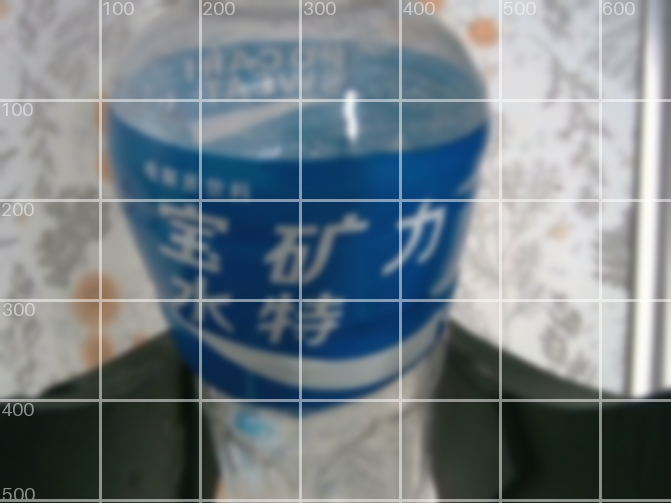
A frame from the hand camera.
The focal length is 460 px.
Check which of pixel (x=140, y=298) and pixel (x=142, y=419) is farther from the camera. pixel (x=140, y=298)
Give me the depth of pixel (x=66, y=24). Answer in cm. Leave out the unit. 35.7
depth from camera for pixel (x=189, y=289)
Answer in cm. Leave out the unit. 6.3
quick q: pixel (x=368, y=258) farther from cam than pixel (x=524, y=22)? No
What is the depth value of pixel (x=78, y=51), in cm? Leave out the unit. 35.5
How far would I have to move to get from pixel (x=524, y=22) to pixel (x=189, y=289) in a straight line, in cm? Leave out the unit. 33.5
